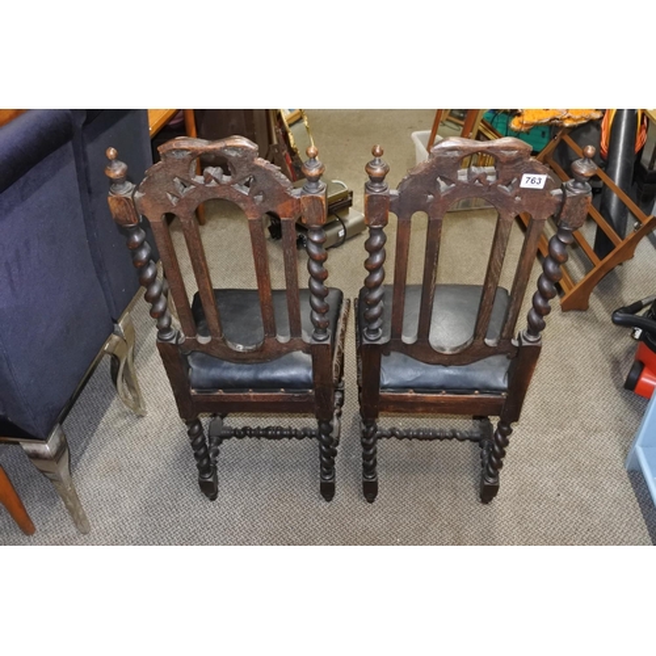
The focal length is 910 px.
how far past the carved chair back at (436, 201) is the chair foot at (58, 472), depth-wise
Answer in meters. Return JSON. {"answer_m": 0.50}
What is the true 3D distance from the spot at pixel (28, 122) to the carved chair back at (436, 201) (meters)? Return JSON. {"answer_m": 0.97}
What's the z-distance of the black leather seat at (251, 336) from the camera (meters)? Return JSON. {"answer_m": 2.45}
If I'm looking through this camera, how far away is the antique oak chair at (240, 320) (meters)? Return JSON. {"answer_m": 2.49}
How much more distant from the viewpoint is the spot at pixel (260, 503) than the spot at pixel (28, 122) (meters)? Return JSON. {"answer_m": 0.66}
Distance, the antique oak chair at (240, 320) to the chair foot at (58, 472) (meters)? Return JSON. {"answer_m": 0.65}
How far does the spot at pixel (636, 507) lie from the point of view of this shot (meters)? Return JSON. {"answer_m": 2.74}
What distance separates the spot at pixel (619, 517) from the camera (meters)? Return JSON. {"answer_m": 2.71}
